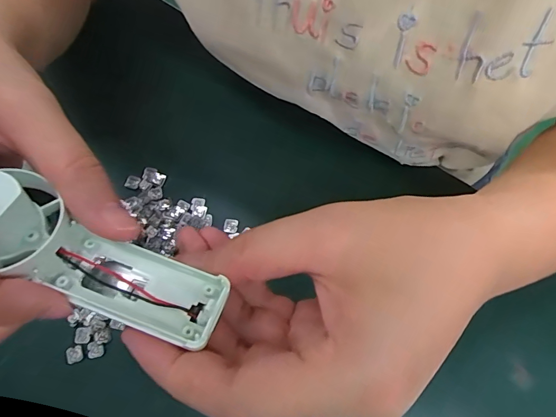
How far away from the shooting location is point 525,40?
0.571ft

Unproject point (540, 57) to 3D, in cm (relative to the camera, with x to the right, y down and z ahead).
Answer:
(11.9, -6.8, 18.0)

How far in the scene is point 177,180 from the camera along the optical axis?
317mm

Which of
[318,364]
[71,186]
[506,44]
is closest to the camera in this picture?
[318,364]

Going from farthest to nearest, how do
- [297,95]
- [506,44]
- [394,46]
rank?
[297,95], [394,46], [506,44]

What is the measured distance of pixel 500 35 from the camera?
171 mm

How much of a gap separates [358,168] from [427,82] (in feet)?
0.535

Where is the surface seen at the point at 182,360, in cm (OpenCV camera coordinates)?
(-2.9, 4.6, 12.2)

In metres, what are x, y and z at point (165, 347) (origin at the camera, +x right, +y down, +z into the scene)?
(-0.035, 0.044, 0.126)

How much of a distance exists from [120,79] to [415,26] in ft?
0.649

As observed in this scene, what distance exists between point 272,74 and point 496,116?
13.5 cm

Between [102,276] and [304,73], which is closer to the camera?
[102,276]

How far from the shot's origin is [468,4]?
6.76 inches

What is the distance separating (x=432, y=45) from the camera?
0.192 m

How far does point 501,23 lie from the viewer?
16.7cm

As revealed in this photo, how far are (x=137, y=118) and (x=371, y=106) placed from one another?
16.9cm

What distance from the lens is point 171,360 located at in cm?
12.2

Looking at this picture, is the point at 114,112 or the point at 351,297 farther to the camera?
the point at 114,112

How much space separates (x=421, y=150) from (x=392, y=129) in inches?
1.24

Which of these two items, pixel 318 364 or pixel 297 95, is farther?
pixel 297 95

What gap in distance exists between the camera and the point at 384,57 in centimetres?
21.1

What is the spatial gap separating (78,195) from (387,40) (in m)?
0.164

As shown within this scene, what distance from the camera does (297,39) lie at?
0.230 metres
